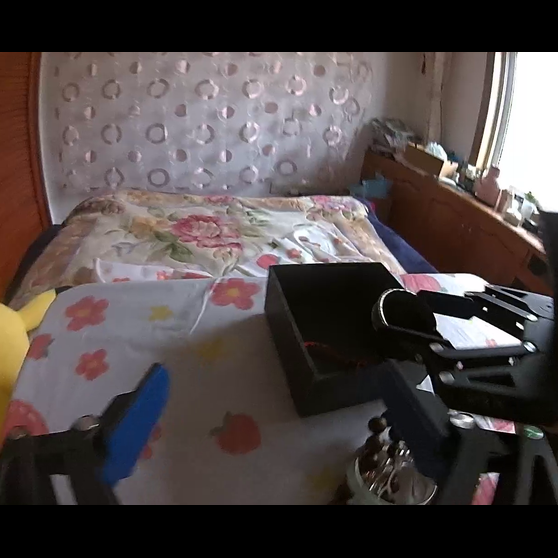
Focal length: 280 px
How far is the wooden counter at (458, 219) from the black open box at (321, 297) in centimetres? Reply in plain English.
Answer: Approximately 145.4 cm.
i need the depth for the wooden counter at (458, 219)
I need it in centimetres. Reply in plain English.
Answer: I'd estimate 131.6 cm.
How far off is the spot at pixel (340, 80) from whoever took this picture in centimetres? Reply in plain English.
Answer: That's 164.0 cm.
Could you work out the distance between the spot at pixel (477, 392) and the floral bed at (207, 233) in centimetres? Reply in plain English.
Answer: They're about 98.0 cm apart.
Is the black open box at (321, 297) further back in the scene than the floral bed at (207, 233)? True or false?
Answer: False
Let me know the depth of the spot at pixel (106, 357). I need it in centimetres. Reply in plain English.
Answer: Roughly 21.1 cm from the viewpoint.
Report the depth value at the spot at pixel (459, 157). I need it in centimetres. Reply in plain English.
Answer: Maybe 159.7 cm.
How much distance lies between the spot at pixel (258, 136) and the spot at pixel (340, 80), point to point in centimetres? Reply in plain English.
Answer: I get 75.5 cm.
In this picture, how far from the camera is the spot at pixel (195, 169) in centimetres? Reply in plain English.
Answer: It's roughly 180.1 cm from the lens.
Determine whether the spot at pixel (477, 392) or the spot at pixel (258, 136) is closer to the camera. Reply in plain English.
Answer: The closer one is the spot at pixel (477, 392).
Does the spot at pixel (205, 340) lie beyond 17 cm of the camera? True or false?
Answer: True
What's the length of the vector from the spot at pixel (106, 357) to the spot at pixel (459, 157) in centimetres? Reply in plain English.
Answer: They're about 223.5 cm apart.
